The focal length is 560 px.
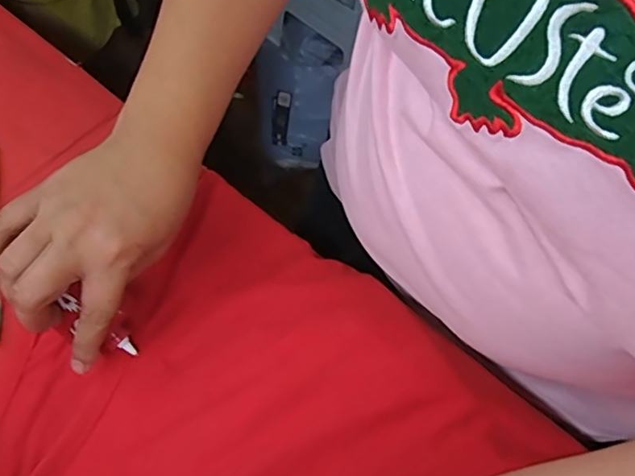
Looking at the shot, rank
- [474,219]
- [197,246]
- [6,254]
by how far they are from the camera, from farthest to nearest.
1. [197,246]
2. [6,254]
3. [474,219]

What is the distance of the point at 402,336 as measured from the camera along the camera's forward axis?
0.41 meters

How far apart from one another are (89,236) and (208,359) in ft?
0.40

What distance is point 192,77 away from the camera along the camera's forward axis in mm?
356

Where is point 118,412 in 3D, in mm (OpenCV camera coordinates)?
(-134, 117, 371)

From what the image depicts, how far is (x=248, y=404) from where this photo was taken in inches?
14.72

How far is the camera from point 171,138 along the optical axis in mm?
360

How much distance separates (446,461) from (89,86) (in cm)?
45.6

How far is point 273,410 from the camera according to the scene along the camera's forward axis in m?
0.37

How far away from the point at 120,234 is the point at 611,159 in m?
0.27

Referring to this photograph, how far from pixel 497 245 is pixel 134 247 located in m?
0.21

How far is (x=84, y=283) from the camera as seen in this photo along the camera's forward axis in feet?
1.14

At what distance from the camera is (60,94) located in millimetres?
528

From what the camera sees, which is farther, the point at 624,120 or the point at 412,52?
the point at 412,52

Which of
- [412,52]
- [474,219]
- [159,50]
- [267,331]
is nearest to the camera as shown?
[412,52]

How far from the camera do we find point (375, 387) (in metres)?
0.38

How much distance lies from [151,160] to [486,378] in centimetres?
27.9

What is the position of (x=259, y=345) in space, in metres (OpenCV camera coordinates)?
(-0.042, 0.077, 0.398)

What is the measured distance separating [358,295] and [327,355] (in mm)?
60

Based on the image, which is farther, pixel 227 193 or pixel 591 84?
pixel 227 193

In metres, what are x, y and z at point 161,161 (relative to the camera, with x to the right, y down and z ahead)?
(-0.101, -0.050, 0.358)

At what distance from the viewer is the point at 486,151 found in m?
0.23

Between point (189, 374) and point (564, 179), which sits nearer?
point (564, 179)
